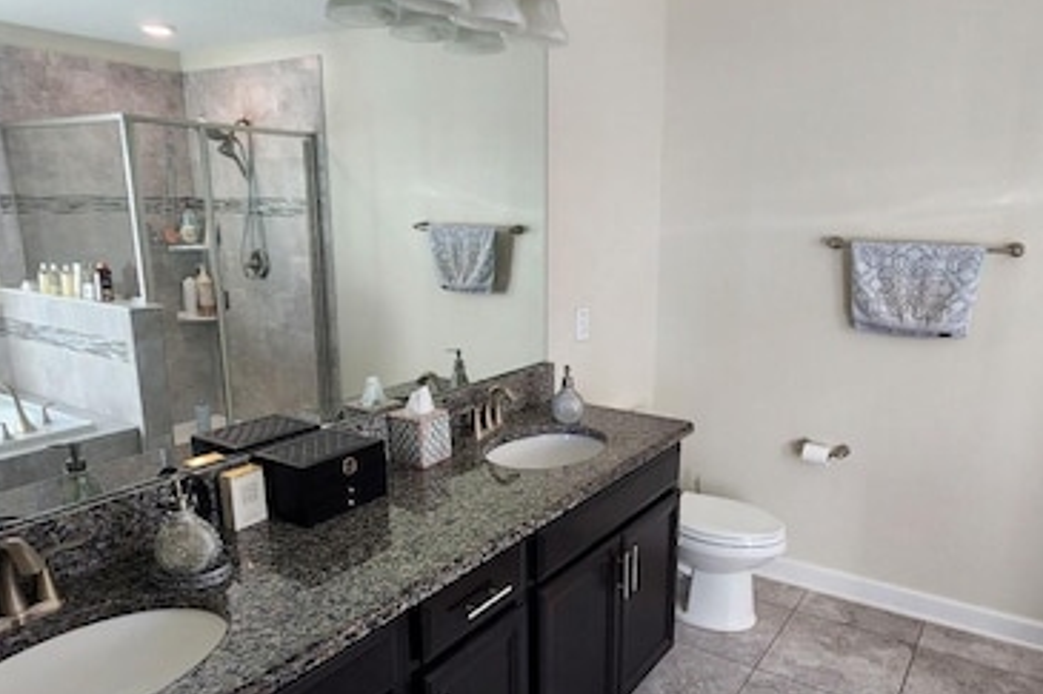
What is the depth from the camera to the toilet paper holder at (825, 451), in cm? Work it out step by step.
Edge pixels: (792, 447), (850, 455)
Actual size parallel to the image plane ≈ 22.4 cm
Size in the image = √((850 − 792)² + (455 − 447)²) = 59 px
Focal length ≈ 750 px
Depth = focal length × actual size / size in the image = 750 × 22.4 / 59 = 284.7 cm
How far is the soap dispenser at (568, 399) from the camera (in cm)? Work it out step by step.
Edge pixels: (571, 370), (554, 419)
Actual size parallel to the image plane ≈ 16.5 cm
Size in the image = √((571 − 554)² + (419 − 370)²) = 52 px
Depth = focal length × actual size / size in the image = 750 × 16.5 / 52 = 238.0 cm
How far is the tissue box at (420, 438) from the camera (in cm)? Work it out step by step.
Edge pixels: (386, 438), (453, 438)
Actual size parallel to the image plane ≈ 17.5 cm
Size in the image = 453 − 386 = 67 px
Depth = focal length × actual size / size in the image = 750 × 17.5 / 67 = 195.9 cm
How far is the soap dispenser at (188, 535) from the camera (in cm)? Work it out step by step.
Edge pixels: (181, 478), (181, 579)
Actual size parallel to the image plane ≈ 17.9 cm
Size in the image = 579 − 478 = 101 px
Depth = focal length × actual size / size in the image = 750 × 17.9 / 101 = 132.9 cm
